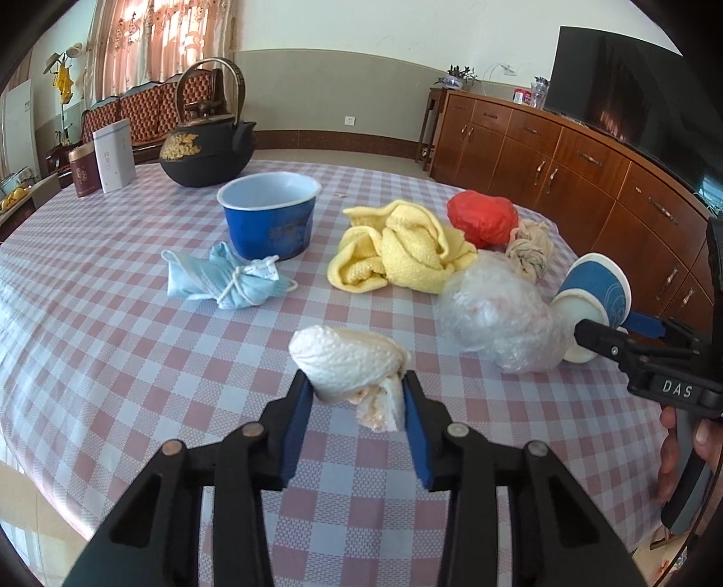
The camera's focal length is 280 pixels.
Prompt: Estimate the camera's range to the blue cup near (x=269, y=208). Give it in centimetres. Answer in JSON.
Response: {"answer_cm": 17.3}

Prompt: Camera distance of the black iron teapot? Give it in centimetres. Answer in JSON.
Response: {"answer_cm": 27.1}

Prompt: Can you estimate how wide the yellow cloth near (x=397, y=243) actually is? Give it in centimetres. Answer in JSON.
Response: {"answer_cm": 5.8}

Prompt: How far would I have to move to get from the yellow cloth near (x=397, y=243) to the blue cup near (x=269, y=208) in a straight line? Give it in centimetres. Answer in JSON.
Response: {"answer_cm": 8.9}

